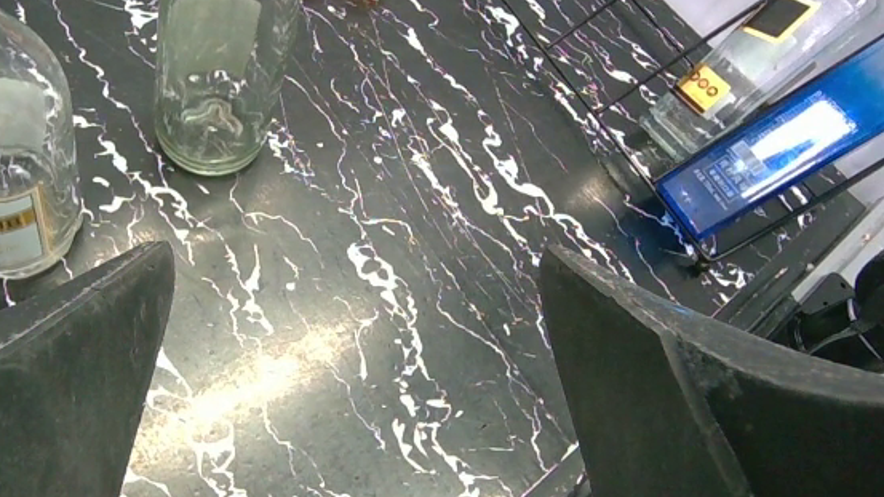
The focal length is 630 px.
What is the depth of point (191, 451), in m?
0.358
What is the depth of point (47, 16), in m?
0.494
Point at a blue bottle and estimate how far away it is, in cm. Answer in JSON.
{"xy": [832, 114], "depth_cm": 48.7}
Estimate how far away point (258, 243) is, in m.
0.441
